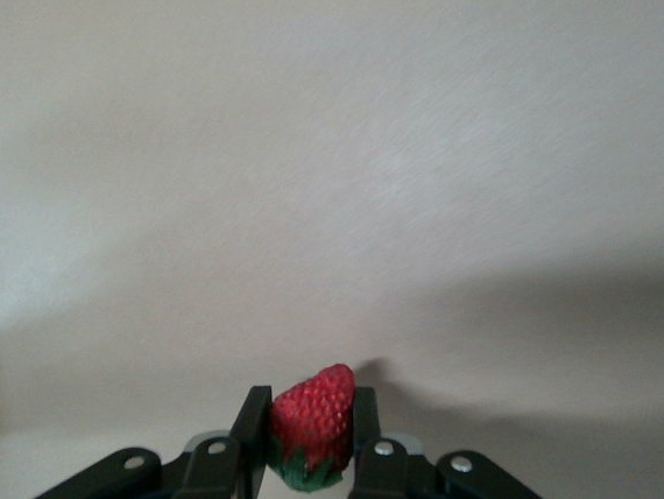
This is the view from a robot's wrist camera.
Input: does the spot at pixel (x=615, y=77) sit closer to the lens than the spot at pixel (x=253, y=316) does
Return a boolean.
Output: True
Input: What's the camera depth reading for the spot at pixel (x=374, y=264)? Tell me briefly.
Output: About 16.8 centimeters.
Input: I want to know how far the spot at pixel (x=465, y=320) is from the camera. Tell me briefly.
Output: The spot at pixel (x=465, y=320) sits about 15.6 centimeters away.
